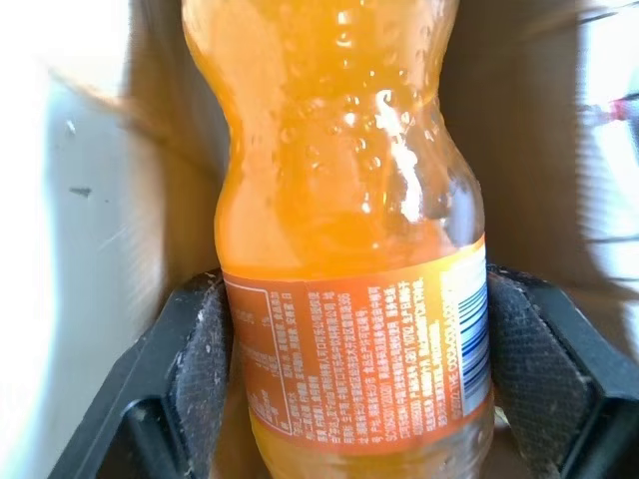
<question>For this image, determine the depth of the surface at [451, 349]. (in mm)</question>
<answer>About 72 mm.</answer>
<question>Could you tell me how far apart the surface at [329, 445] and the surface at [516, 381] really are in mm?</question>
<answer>About 38 mm.</answer>
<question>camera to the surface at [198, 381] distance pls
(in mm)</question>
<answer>About 69 mm.</answer>
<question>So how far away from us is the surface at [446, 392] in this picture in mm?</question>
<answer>About 73 mm.</answer>
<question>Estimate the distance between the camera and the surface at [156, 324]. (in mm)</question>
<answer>About 71 mm.</answer>
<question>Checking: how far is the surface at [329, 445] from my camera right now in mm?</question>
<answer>About 73 mm.</answer>
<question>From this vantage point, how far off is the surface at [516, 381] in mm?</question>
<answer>About 75 mm.</answer>
